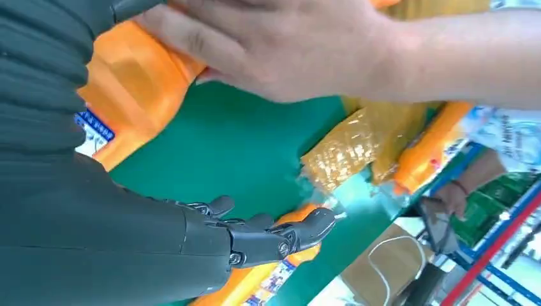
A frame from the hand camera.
depth of point (436,107):
532 mm
camera-nearest of point (244,280) and point (407,181):
point (244,280)
farther target (point (152,145), point (421,201)):
point (421,201)
far object point (208,87) vs point (241,200):
point (241,200)
